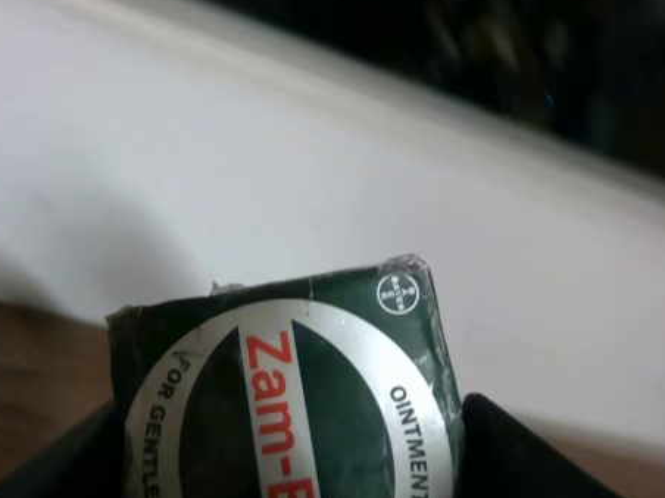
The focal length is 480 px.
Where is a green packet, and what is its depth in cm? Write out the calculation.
Location: (283, 379)
Edges: (121, 416), (455, 383)
Size in pixels = √((455 - 121)² + (416 - 383)²) = 336 px
Real size ≈ 5.6 cm
Distance from the camera = focal length × real size / size in pixels = 480 × 5.6 / 336 = 8.0 cm
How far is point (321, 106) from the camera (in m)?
0.384
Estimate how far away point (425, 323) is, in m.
0.082
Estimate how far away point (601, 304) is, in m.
0.535
